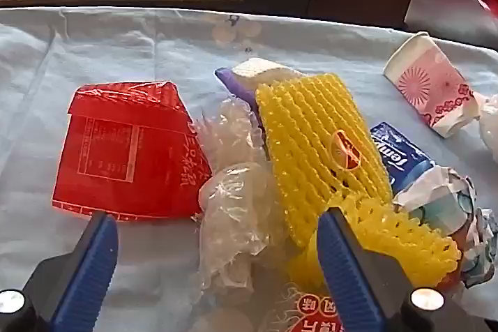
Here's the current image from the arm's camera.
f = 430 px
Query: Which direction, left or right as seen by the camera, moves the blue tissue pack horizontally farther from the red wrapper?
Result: right
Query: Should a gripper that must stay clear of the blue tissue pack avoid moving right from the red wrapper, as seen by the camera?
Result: yes
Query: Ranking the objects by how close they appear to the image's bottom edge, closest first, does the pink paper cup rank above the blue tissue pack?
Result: no
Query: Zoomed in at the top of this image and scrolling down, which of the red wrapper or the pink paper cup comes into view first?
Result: the pink paper cup
